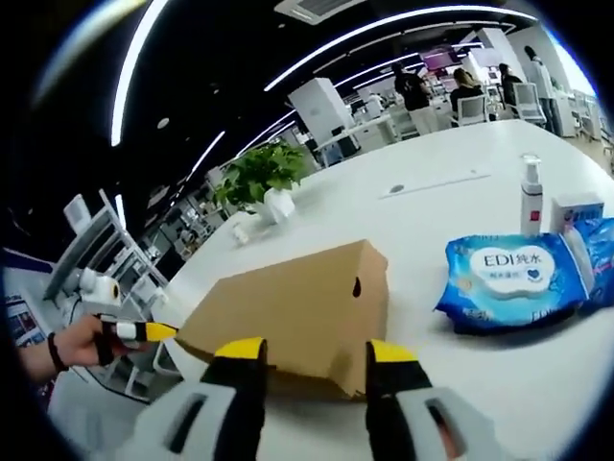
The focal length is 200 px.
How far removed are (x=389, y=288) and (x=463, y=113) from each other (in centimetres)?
255.0

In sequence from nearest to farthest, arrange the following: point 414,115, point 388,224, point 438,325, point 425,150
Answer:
point 438,325, point 388,224, point 425,150, point 414,115

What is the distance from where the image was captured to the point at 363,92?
488.0 cm

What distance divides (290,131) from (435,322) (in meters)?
6.611

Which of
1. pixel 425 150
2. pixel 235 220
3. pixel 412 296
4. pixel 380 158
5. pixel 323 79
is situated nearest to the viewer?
pixel 412 296

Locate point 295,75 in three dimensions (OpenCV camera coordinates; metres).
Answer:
(-0.499, -4.330, 3.727)

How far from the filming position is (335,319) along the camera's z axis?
0.136 metres

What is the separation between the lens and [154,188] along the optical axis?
415.1cm

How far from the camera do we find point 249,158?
63.2 centimetres

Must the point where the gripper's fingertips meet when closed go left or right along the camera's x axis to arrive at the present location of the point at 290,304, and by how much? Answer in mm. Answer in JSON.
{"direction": "left", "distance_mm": 34}

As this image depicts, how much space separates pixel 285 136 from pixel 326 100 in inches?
73.53

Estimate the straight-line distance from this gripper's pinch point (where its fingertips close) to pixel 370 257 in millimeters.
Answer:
97

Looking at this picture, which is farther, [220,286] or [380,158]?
[380,158]

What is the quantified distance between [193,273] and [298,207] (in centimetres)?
69.9

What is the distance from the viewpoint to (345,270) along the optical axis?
0.178 meters

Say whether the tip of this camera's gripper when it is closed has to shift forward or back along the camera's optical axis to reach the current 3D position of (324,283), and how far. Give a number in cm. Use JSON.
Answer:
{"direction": "forward", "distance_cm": 4.9}

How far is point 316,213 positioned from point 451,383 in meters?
0.576

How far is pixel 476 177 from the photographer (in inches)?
13.02

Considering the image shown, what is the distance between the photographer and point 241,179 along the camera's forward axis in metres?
0.632

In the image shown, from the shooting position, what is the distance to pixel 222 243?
110.0 cm

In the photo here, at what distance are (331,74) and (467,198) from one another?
6.569 metres

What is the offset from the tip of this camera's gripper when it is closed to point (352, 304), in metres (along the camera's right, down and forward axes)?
(0.016, -0.012, 0.016)

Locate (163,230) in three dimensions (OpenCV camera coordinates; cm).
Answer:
(-478.4, -49.9, 503.8)

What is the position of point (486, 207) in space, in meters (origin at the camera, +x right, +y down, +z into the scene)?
(0.299, -0.068, 0.254)

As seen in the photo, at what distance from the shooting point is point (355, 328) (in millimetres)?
137

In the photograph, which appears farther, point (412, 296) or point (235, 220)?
point (235, 220)

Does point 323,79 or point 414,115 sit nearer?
point 414,115
